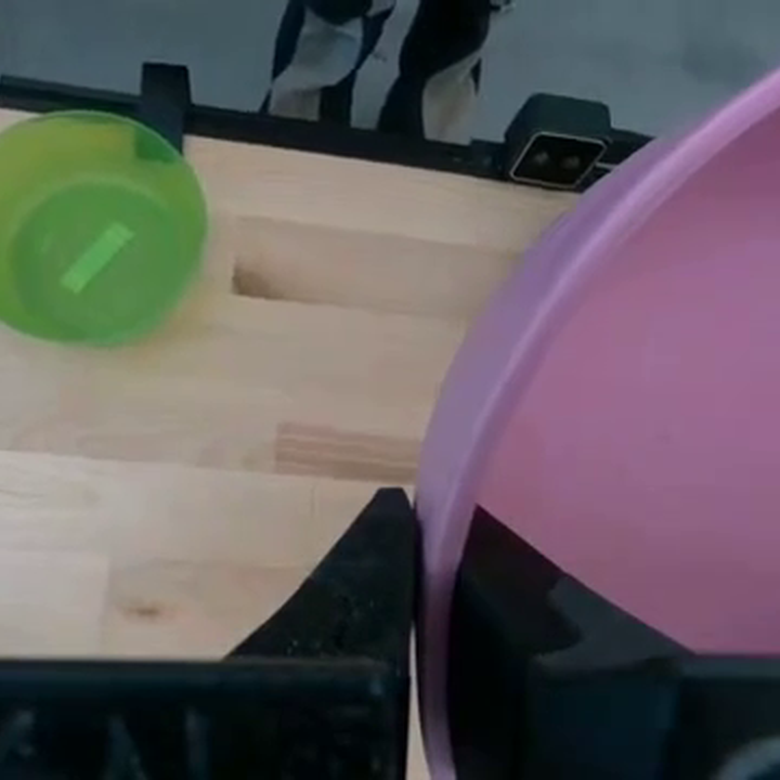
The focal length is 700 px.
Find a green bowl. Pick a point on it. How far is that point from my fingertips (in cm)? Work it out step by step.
Where the fingertips would meet: at (403, 513), depth ~ 10.9 cm
Green bowl: at (76, 206), depth ~ 37.6 cm
Ahead = object depth - fingertip depth = 37.6 - 10.9 = 26.7 cm
Right of the fingertips ~ -15.0 cm
Down from the fingertips ~ -11.9 cm
Distance = sqrt(ahead**2 + right**2 + down**2) = sqrt(26.7**2 + (-15.0)**2 + (-11.9)**2) = 32.9 cm
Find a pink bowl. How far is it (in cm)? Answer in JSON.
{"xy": [731, 414], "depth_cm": 13.1}
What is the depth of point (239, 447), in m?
0.365
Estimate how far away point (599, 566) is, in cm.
13.1
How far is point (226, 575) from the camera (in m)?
0.351
